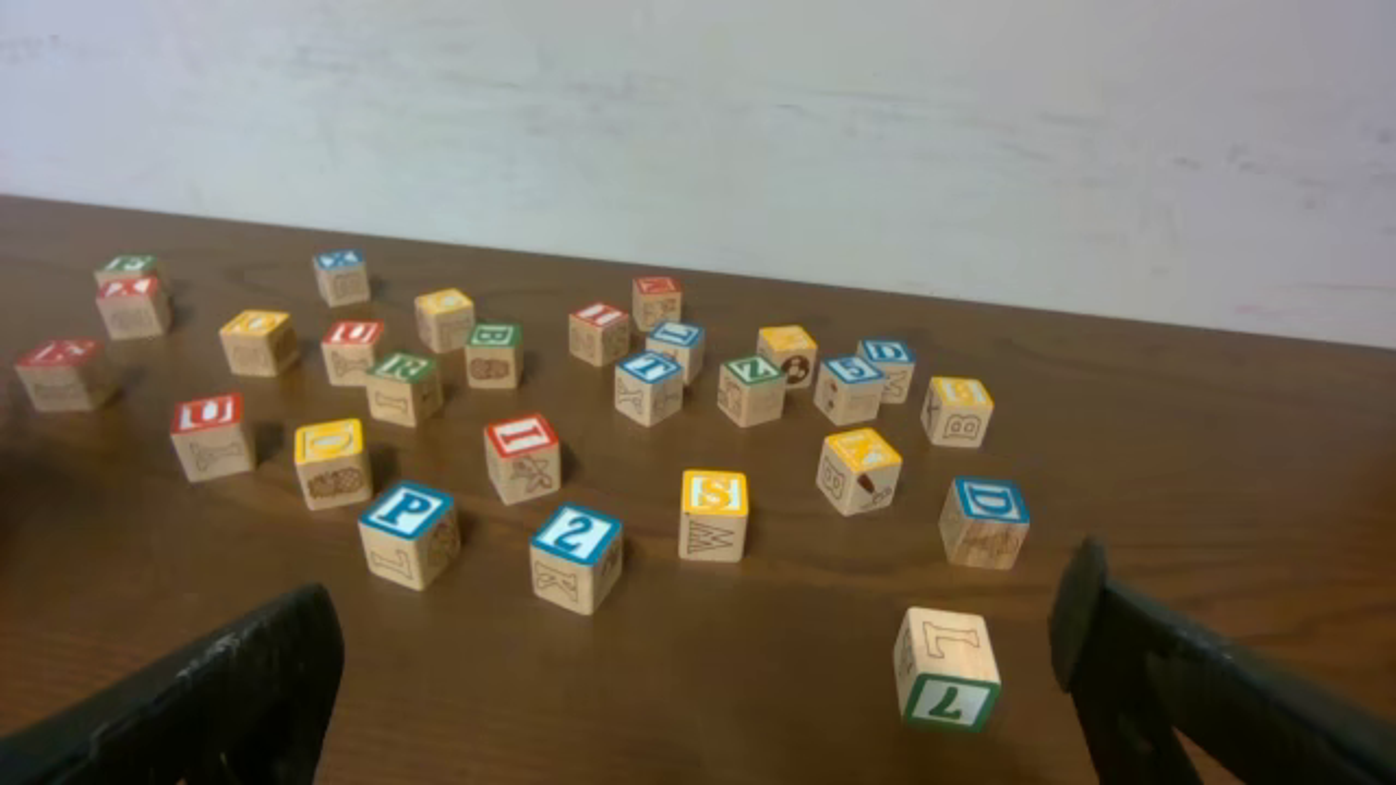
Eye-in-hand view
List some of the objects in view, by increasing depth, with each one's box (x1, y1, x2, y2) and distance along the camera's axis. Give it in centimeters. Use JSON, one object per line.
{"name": "wooden alphabet block", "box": [894, 606, 1001, 730], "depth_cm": 25.2}
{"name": "wooden alphabet block", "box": [530, 504, 624, 615], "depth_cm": 28.7}
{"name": "wooden alphabet block", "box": [358, 482, 460, 591], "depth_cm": 29.0}
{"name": "wooden alphabet block", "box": [678, 469, 748, 563], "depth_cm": 31.8}
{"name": "wooden alphabet block", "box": [940, 478, 1030, 569], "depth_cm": 32.4}
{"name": "wooden alphabet block", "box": [294, 419, 373, 510], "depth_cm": 33.1}
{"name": "wooden alphabet block", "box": [484, 414, 563, 504], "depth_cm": 34.1}
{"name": "wooden alphabet block", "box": [170, 392, 255, 482], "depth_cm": 34.5}
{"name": "wooden alphabet block", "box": [816, 427, 903, 517], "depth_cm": 34.7}
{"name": "wooden alphabet block", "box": [15, 338, 118, 412], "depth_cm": 38.1}
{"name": "wooden alphabet block", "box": [366, 353, 443, 427], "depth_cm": 38.8}
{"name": "wooden alphabet block", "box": [615, 351, 685, 425], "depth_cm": 40.1}
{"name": "wooden alphabet block", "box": [920, 377, 995, 447], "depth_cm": 40.4}
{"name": "wooden alphabet block", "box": [718, 355, 787, 427], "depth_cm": 41.1}
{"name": "wooden alphabet block", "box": [321, 321, 386, 386], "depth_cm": 41.6}
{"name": "wooden alphabet block", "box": [220, 310, 299, 377], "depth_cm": 42.1}
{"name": "wooden alphabet block", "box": [465, 323, 521, 388], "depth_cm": 42.7}
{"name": "wooden alphabet block", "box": [569, 303, 630, 366], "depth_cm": 45.4}
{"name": "wooden alphabet block", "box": [414, 288, 476, 353], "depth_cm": 45.9}
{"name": "wooden alphabet block", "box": [312, 249, 371, 307], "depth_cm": 51.1}

